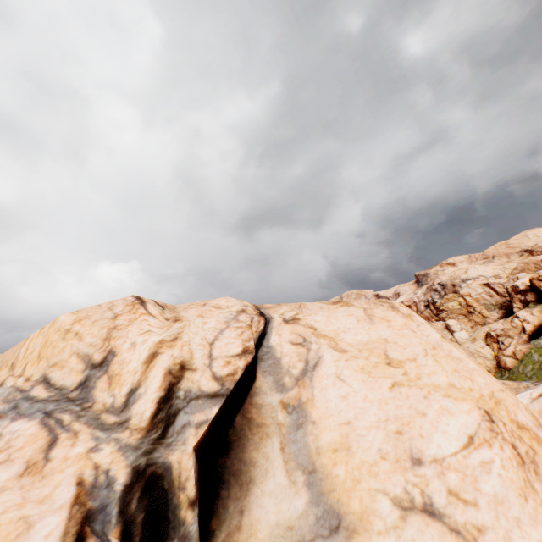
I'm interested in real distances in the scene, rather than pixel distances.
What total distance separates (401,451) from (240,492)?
356 centimetres

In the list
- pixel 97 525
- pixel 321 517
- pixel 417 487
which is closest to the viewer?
pixel 97 525

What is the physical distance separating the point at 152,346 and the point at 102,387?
1.08 meters

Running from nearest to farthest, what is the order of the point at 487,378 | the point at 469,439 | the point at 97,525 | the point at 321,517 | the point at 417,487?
the point at 97,525, the point at 321,517, the point at 417,487, the point at 469,439, the point at 487,378

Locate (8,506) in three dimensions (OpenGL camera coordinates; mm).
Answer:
(-3157, -2840, -3264)

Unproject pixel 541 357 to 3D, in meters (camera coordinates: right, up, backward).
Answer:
(30.67, -9.84, -30.72)

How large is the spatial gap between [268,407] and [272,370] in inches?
42.2

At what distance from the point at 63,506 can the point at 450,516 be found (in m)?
6.42

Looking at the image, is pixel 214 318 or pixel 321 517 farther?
pixel 214 318

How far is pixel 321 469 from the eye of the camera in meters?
5.61

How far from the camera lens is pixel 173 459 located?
432cm

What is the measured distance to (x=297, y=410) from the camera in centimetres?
663

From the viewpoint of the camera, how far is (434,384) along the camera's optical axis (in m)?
7.54

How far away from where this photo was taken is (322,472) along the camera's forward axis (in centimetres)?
555

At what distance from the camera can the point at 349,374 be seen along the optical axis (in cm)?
757

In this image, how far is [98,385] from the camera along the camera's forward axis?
16.8ft

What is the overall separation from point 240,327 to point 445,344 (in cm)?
716

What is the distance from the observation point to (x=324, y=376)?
24.5 feet

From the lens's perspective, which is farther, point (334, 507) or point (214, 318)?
point (214, 318)

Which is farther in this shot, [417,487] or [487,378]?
[487,378]

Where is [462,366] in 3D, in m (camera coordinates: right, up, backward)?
(5.89, -2.93, -8.32)

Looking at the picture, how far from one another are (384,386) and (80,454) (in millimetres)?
6797

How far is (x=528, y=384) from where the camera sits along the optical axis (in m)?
12.0
